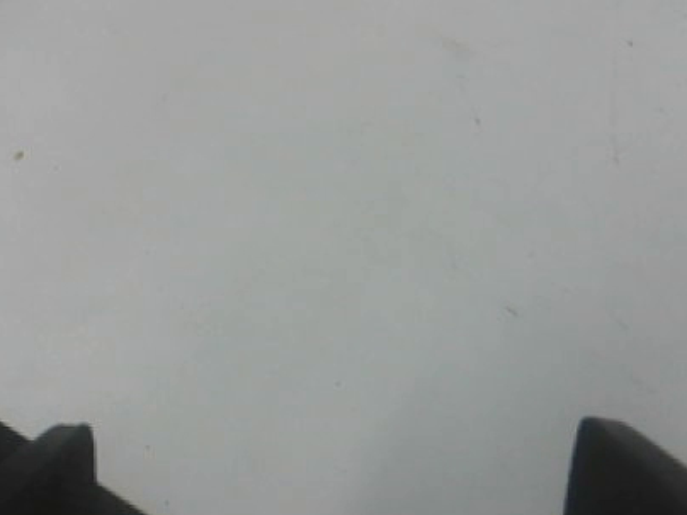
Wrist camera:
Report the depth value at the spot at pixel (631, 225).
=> Its depth is about 354 mm.
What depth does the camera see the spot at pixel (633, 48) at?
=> About 372 mm from the camera.
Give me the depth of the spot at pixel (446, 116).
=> It's about 359 mm away.
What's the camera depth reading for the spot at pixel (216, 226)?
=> That's 342 mm.
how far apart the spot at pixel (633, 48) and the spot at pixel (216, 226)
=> My estimate is 195 mm.
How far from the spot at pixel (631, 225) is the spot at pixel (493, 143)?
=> Somewhere around 66 mm.
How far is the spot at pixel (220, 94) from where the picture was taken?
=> Approximately 354 mm.
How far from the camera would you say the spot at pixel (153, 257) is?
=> Approximately 338 mm.
